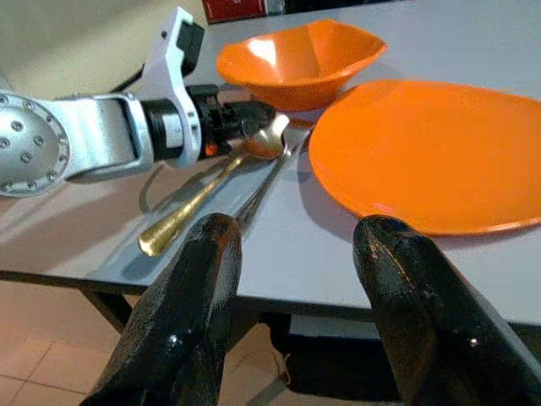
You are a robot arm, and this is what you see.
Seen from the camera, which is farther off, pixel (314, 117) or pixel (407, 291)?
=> pixel (314, 117)
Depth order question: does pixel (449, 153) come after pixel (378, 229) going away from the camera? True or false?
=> true
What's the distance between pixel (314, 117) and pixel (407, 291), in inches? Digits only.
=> 12.7
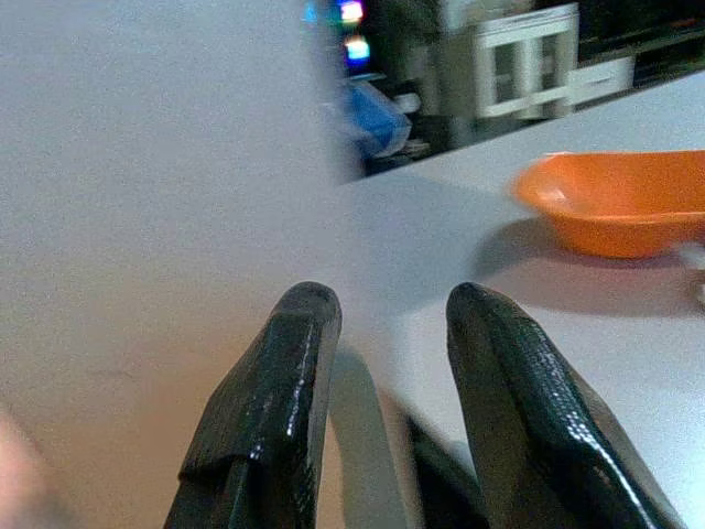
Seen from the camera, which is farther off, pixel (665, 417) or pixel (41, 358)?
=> pixel (665, 417)
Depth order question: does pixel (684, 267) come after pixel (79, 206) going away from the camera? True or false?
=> true
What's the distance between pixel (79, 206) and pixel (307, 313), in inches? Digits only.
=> 2.3
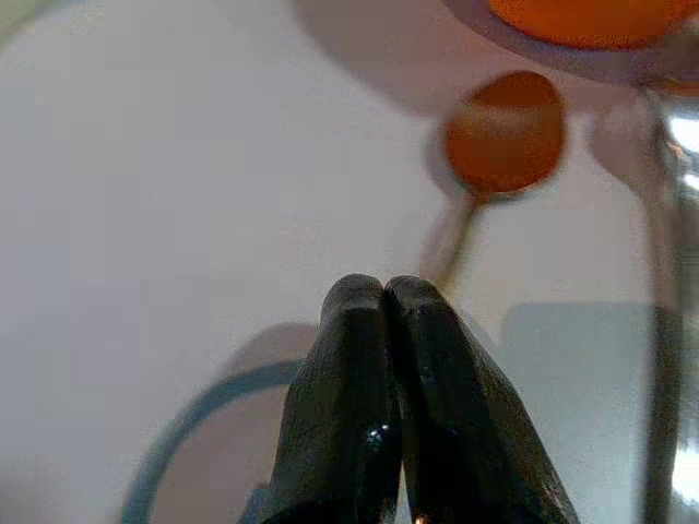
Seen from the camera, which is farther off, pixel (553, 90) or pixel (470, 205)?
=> pixel (553, 90)
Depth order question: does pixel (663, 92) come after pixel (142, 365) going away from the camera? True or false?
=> true
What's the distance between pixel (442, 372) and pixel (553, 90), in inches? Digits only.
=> 5.4
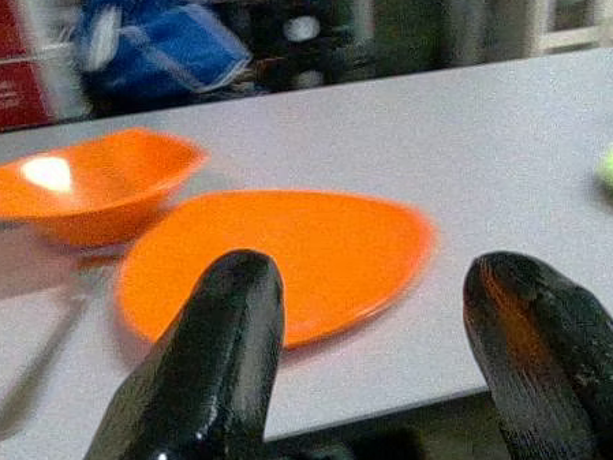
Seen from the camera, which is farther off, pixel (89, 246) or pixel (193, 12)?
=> pixel (193, 12)
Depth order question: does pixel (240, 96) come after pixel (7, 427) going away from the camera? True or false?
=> true
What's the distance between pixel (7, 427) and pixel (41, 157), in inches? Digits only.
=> 12.2
